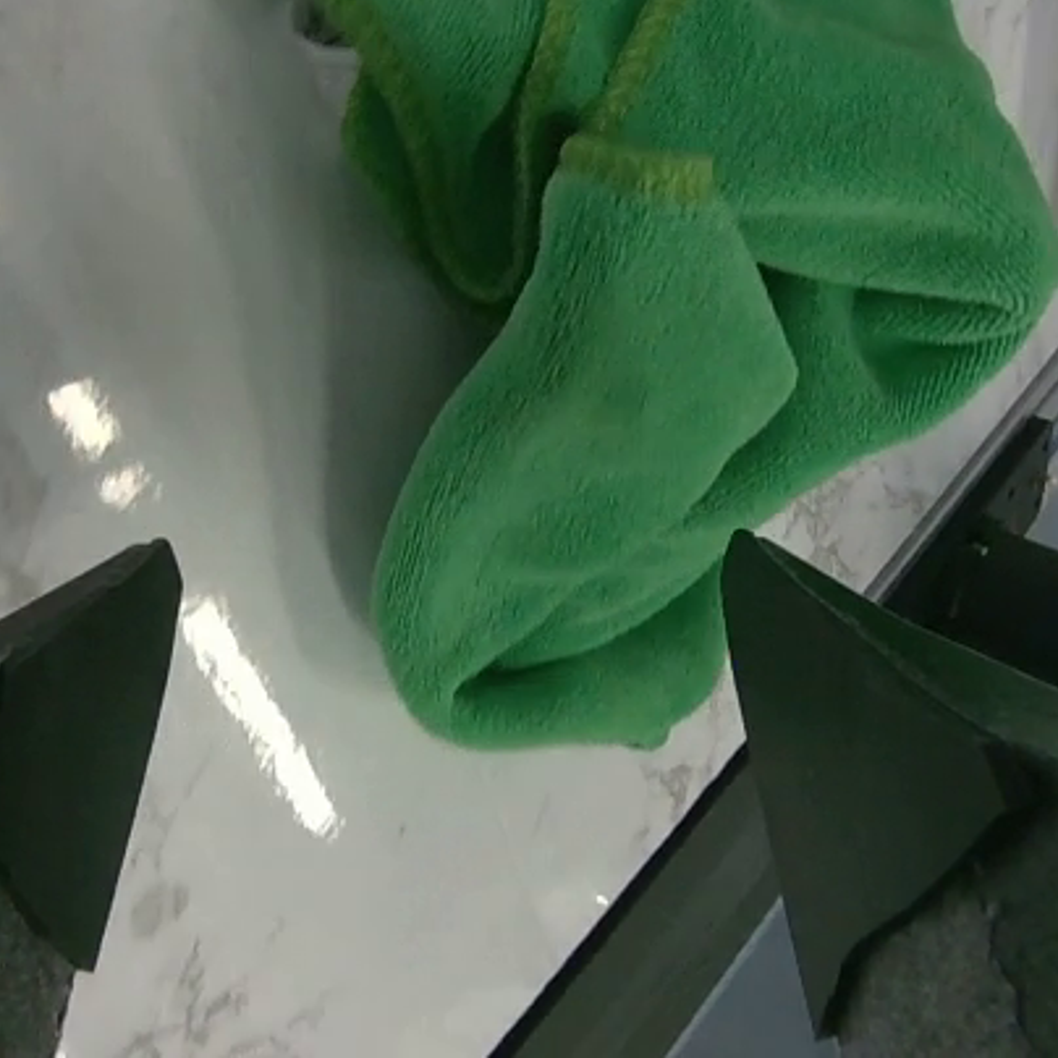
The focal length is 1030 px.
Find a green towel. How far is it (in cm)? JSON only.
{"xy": [676, 116], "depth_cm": 16.4}
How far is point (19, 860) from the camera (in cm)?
9.5
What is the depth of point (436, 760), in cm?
25.3
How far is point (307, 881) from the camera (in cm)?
23.3
